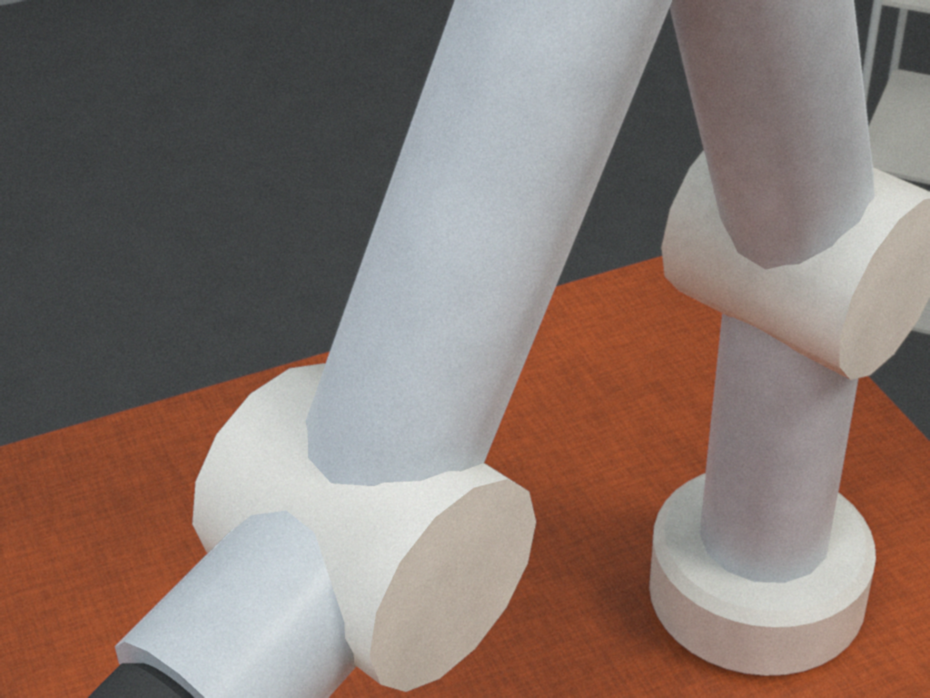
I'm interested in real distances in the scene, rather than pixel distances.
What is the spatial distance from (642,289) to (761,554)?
0.224m

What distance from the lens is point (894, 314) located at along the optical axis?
0.544 m

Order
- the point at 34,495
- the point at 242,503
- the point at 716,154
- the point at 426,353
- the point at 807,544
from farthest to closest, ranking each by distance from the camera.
the point at 34,495 → the point at 807,544 → the point at 716,154 → the point at 242,503 → the point at 426,353

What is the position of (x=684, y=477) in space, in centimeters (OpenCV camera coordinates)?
(9.2, 5.4, 71.5)

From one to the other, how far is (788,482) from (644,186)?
194.1cm

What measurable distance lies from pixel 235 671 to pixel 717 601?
0.252m

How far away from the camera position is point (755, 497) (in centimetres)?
59.8

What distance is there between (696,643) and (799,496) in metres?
0.076

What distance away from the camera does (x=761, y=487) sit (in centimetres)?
59.4

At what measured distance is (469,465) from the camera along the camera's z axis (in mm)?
439

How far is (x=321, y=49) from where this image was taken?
281.9cm

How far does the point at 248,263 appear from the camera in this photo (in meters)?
2.379

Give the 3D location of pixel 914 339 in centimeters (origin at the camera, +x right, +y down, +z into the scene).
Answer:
(58.7, -1.2, 223.0)

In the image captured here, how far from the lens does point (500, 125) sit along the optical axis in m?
0.393

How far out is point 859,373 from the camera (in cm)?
54.4

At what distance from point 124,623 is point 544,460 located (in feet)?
0.613

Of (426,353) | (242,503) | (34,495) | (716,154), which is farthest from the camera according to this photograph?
(34,495)

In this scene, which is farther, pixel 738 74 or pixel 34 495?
pixel 34 495

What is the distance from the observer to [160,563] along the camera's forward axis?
683 mm

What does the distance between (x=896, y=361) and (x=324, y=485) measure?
185.9 centimetres

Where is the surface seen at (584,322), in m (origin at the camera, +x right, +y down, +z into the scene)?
(0.056, -0.012, 0.794)

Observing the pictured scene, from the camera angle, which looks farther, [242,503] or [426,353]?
[242,503]

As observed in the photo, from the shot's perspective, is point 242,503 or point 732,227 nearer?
point 242,503
